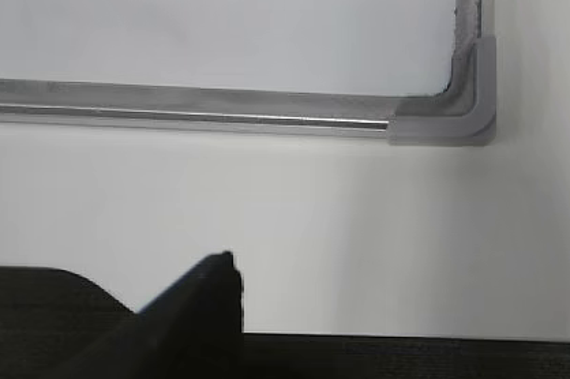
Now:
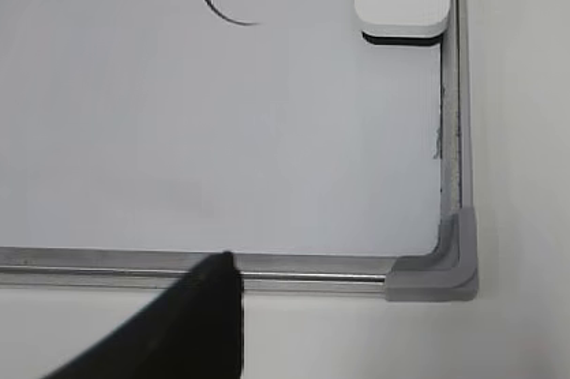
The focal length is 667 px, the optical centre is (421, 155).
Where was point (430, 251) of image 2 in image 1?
[440, 90]
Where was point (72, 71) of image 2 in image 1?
out of view
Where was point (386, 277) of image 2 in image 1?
[389, 122]
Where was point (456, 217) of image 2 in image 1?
[473, 49]
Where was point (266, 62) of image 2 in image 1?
out of view
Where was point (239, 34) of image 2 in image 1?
out of view
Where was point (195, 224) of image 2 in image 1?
[164, 51]
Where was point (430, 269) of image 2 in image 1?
[440, 113]
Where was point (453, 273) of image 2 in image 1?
[468, 119]
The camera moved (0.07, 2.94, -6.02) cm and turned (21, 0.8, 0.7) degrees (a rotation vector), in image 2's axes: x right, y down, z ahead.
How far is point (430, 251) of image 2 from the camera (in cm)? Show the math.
Match in image 1: (440, 90)
Lens distortion: small
With the camera's turn undone = (440, 90) rotated by (-21, -0.8, -0.7) degrees = (432, 339)
Parallax in y = 339 - 251 = 88 px
Pixels from centre = 339 - 155 = 184 px
Depth = (focal length * move down - pixels from centre * move ahead) / parallax = (667 * 2.94 - 184 * (-6.02)) / 88 = (1960.98 - (-1107.68)) / 88 = 3068.66 / 88 = 34.9 cm
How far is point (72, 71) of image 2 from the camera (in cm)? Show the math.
Match in image 1: out of view, so can't triangulate
Depth: about 42.3 cm
